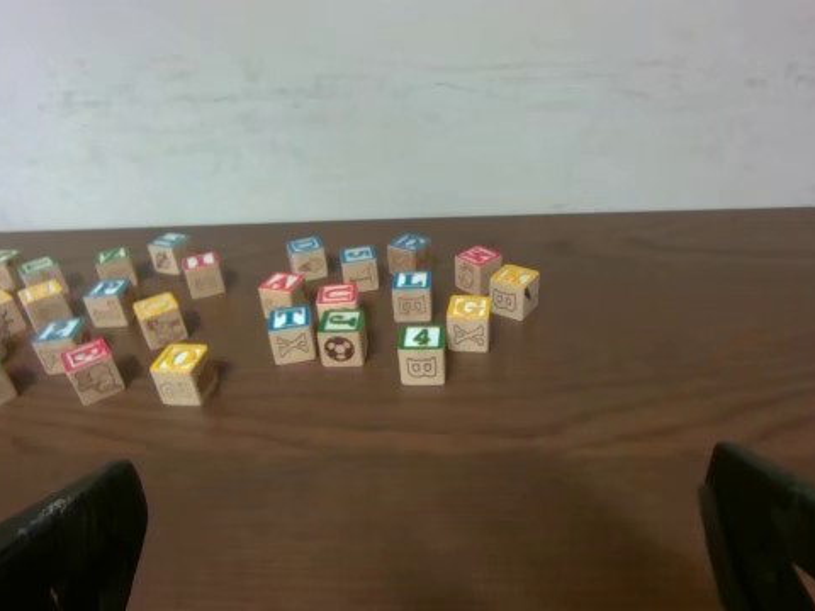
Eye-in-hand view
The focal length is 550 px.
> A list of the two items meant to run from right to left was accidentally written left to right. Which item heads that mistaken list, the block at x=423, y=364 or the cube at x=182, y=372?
The cube.
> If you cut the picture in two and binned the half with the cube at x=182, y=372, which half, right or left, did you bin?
Left.
